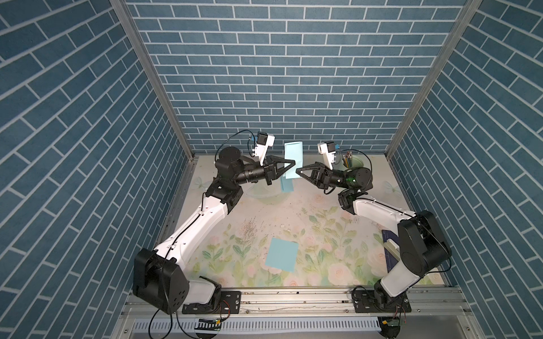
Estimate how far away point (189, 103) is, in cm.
101.3
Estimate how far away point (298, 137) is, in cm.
116.7
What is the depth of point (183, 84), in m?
0.94
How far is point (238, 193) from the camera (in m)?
0.57
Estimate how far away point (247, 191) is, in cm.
106.3
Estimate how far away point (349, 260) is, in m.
0.85
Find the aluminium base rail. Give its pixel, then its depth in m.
(454, 302), 0.770 m
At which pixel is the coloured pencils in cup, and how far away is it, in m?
(346, 158), 0.981 m
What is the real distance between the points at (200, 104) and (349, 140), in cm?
81.5
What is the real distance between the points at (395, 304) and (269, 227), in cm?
53.8
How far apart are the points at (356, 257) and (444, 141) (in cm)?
59.7
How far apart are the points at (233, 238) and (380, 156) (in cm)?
95.7
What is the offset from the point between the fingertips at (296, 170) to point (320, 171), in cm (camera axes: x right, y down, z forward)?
7.7, 0.5, -0.7
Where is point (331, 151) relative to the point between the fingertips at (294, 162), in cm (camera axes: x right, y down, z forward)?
11.6, -3.5, 0.6
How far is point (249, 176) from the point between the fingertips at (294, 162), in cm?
14.6
